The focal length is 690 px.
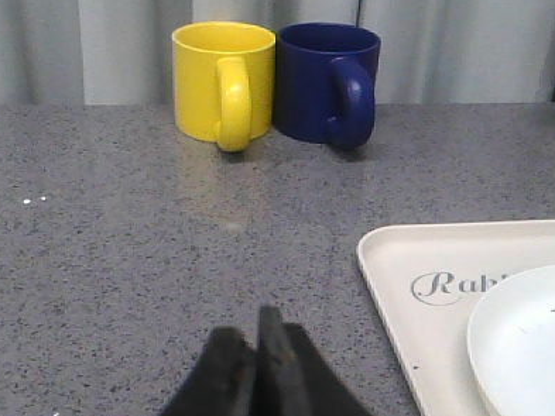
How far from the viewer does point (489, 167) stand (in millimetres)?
574

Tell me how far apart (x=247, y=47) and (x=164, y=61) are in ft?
0.308

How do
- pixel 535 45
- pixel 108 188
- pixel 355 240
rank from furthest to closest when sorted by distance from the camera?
pixel 535 45
pixel 108 188
pixel 355 240

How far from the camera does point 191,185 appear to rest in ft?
1.714

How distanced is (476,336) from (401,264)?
86 mm

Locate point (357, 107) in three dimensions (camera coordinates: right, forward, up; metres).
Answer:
(0.062, 0.541, 0.078)

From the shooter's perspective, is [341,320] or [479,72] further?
[479,72]

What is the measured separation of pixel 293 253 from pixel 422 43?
1.070 feet

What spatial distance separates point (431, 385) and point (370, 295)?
0.077m

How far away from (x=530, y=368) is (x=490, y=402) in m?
0.048

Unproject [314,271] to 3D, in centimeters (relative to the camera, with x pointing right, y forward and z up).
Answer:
(2.3, 43.2, -4.0)

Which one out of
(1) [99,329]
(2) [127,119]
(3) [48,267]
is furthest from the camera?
(2) [127,119]

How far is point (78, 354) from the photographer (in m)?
0.358

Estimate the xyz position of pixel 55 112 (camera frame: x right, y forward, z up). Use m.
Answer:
(-0.204, 0.634, 0.088)

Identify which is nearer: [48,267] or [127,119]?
[48,267]

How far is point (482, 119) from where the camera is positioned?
2.177 feet

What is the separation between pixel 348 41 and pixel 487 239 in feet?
0.792

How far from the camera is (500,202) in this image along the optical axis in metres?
0.523

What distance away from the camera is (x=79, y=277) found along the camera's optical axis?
41.6 cm

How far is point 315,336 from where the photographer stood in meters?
0.379

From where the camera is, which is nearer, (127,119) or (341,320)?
(341,320)

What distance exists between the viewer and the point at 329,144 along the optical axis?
1.962ft

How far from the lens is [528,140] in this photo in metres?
0.622
